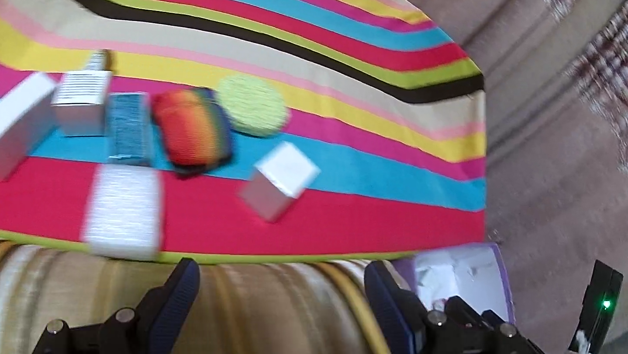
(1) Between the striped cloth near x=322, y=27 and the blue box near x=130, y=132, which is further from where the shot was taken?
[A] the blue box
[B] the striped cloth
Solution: [B] the striped cloth
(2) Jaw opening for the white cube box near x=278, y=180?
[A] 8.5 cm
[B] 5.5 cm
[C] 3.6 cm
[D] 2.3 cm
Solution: [C] 3.6 cm
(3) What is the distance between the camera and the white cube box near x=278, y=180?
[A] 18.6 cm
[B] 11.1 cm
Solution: [A] 18.6 cm
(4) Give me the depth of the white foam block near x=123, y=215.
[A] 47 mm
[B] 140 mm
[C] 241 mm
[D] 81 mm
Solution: [B] 140 mm
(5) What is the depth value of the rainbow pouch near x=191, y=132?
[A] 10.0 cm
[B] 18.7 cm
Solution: [B] 18.7 cm
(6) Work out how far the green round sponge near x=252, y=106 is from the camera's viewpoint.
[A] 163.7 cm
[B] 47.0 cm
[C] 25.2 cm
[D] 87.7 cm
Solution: [C] 25.2 cm
